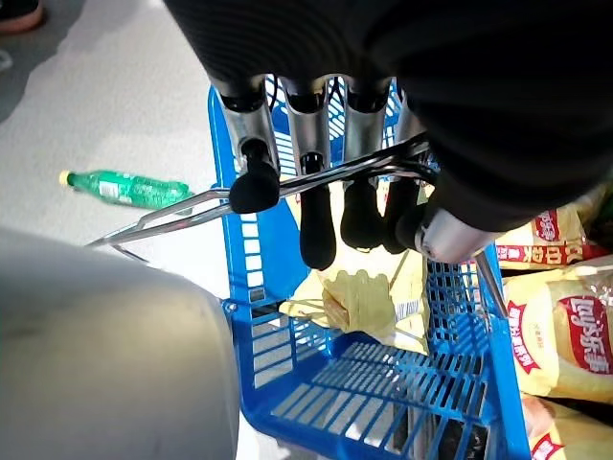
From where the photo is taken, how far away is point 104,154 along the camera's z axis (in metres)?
0.653

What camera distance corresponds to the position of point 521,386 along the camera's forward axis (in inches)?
16.79

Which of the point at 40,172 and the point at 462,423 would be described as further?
the point at 40,172

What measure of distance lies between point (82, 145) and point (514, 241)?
2.811 feet

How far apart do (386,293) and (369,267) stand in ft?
0.130

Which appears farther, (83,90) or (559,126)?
(83,90)

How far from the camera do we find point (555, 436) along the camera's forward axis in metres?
0.386

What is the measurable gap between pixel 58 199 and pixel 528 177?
80.2 centimetres

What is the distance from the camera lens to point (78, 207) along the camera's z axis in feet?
2.040

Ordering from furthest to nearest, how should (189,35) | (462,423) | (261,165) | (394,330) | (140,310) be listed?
1. (394,330)
2. (462,423)
3. (140,310)
4. (261,165)
5. (189,35)

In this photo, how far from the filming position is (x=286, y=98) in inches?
4.79

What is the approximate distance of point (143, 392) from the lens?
130 mm

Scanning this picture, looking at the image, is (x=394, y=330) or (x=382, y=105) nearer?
(x=382, y=105)

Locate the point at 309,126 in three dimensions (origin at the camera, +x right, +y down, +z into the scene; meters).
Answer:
(-0.002, -0.051, 0.127)

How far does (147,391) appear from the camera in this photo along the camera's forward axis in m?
0.132

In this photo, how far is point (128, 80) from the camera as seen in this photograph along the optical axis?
0.701 m

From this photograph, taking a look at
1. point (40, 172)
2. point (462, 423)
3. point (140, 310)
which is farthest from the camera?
point (40, 172)

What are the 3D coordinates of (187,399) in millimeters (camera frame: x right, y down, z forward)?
(-61, 73, 145)

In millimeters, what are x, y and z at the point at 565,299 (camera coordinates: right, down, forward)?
(326, 68, 390)

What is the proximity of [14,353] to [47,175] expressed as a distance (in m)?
0.718

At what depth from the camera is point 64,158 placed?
643 millimetres

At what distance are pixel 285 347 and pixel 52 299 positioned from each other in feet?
0.960

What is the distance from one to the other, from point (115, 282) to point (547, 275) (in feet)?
1.641
